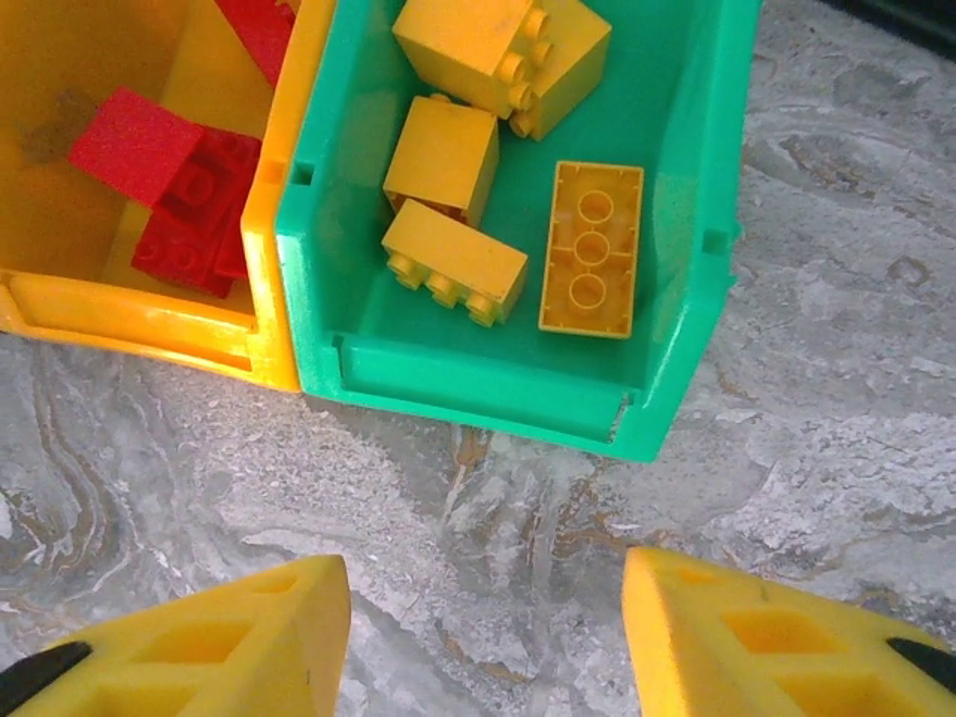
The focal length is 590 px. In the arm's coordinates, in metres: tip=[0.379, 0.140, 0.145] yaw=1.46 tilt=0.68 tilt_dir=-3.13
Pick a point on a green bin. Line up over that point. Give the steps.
Green bin: pixel (702, 224)
Going straight down, the gripper lands at: (519, 532)
Gap right in the image ≈ 0.053 m
Gap up in the image ≈ 0.080 m
Image right, in the arm's axes = (cos(yaw), sin(yaw)) = (cos(1.46), sin(1.46)) = (0.111, 0.994)
Image up, in the arm's axes = (-sin(yaw), cos(yaw)) = (-0.994, 0.111)
Move = gap right × image right + gap up × image up = 0.053 × (0.111, 0.994) + 0.080 × (-0.994, 0.111) = (-0.074, 0.062) m
New position = tip + move = (0.379, 0.140) + (-0.074, 0.062) = (0.305, 0.202) m
Distance to move = √((-0.074)² + 0.062²) = 0.097 m
Lined up before the move (within 0.02 m)? 0.097 ≥ 0.02, so no
